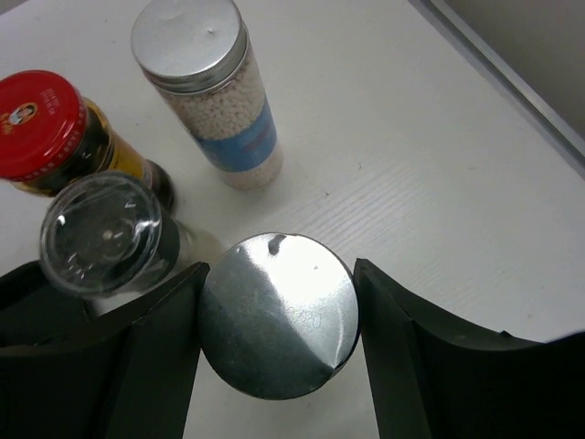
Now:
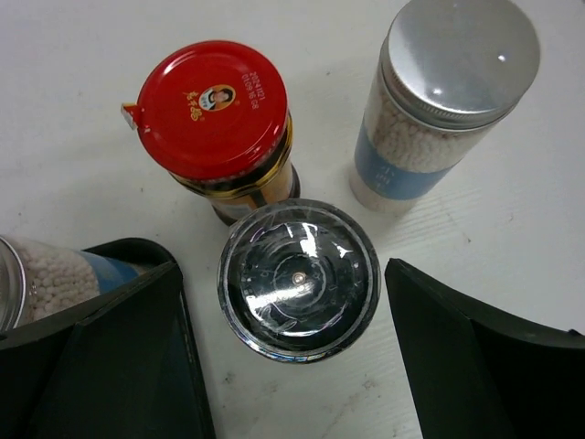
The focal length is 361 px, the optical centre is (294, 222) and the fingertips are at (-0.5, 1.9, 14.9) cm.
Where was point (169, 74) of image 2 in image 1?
out of view
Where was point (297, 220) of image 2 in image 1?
[94, 190]
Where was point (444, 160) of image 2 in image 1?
[250, 105]
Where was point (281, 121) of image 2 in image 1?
[74, 118]
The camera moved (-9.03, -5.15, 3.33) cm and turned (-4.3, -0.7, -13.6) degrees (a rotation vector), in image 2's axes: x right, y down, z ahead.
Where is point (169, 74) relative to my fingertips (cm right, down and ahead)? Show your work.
Match in image 1: out of view, so can't triangulate
Depth by eye ≈ 15.5 cm
Right of the camera = (x - centre x) × depth / focal length = (169 - 294) × 15.5 / 361 = -5.4 cm
Down from the camera = (y - centre y) × depth / focal length = (74 - 222) × 15.5 / 361 = -6.4 cm
Offset = (right, down, depth) - fingertips = (-5.4, -6.4, 15.5) - (-0.5, 1.9, 14.9) = (-4.9, -8.3, 0.6) cm
If I closed now, would that point be between the fingertips? no
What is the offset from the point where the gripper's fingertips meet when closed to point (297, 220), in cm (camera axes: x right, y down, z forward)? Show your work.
Match in image 1: (94, 190)
Lens distortion: small
Without the rotation = (94, 190) rotated by (4.3, 0.7, 13.6) degrees = (113, 117)
Parallax in x = 113 - 297 = -184 px
Pixels from centre = 113 - 294 = -181 px
Depth = (focal length × move right - pixels from centre × move ahead) / parallax = (361 × (-9.03) - (-181) × 3.33) / (-184) = (-3259.83 - (-602.73)) / (-184) = -2657.1 / (-184) = 14.4 cm
Right of the camera = (x - centre x) × depth / focal length = (297 - 294) × 14.4 / 361 = 0.1 cm
Down from the camera = (y - centre y) × depth / focal length = (220 - 222) × 14.4 / 361 = -0.1 cm
Offset = (right, down, depth) - fingertips = (0.1, -0.1, 14.4) - (-0.5, 1.9, 14.9) = (0.6, -2.0, -0.5) cm
If I closed now, would that point be between the fingertips? maybe
